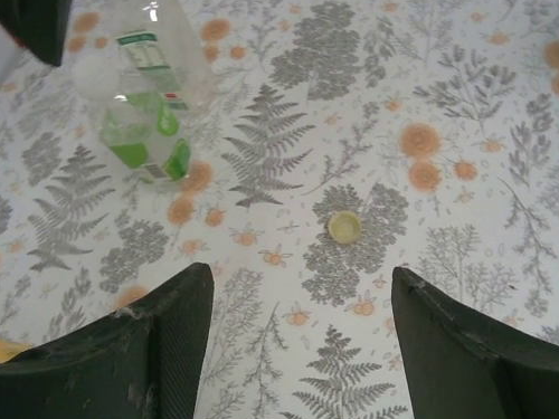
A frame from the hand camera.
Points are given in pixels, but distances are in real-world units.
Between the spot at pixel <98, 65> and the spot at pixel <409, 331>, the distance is 12.6 inches.
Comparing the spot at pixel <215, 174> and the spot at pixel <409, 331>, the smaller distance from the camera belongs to the spot at pixel <409, 331>.
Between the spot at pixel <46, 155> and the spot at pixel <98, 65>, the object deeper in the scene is the spot at pixel <46, 155>.
